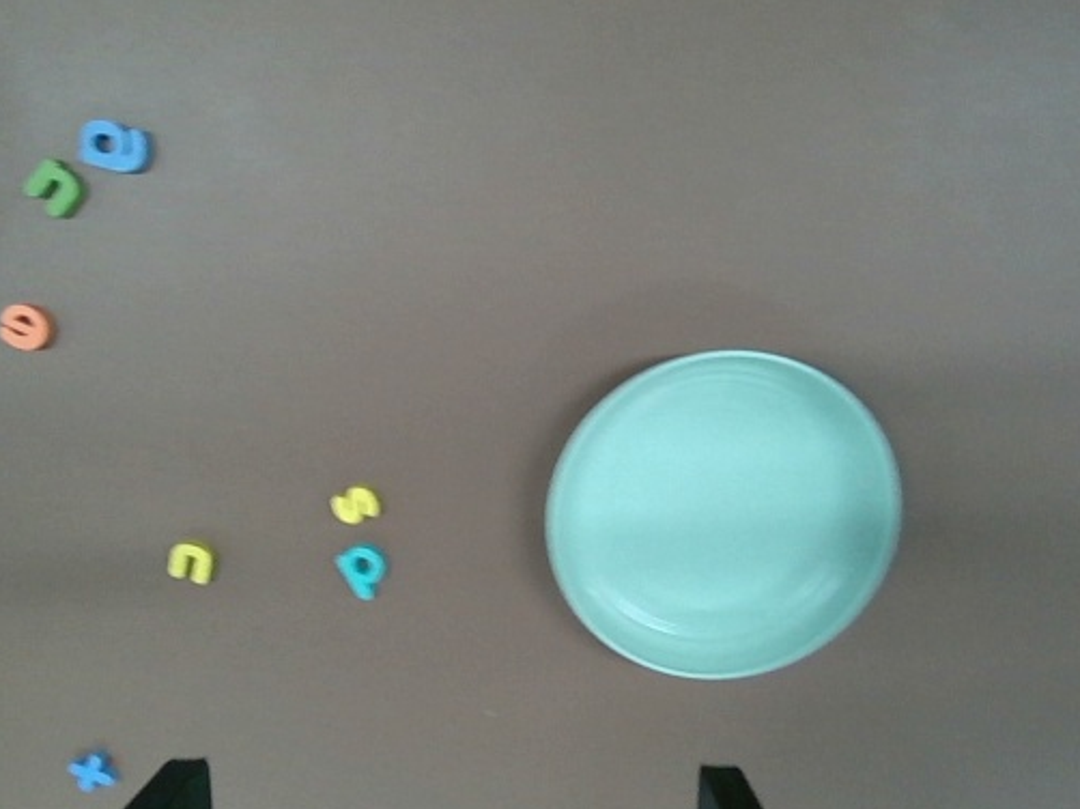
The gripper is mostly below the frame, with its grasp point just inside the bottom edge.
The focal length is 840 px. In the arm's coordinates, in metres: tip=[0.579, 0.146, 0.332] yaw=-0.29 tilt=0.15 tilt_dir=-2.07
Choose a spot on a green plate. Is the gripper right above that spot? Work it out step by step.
Green plate: at (723, 504)
Going straight down, the gripper lands at: (510, 433)
Error right in the image ≈ 0.126 m
Error up in the image ≈ -0.044 m
Image right, in the arm's axes = (cos(yaw), sin(yaw)) = (cos(-0.29), sin(-0.29)) = (0.958, -0.286)
Image up, in the arm's axes = (-sin(yaw), cos(yaw)) = (0.286, 0.958)
Move = error right * image right + error up * image up = 0.126 * (0.958, -0.286) + (-0.044) * (0.286, 0.958) = (0.108, -0.078) m
Target = tip + move = (0.579, 0.146) + (0.108, -0.078) = (0.687, 0.068) m
Distance to move = sqrt(0.108^2 + (-0.078)^2) = 0.133 m
Lined up (within 0.02 m)? 0.133 >= 0.02, so no
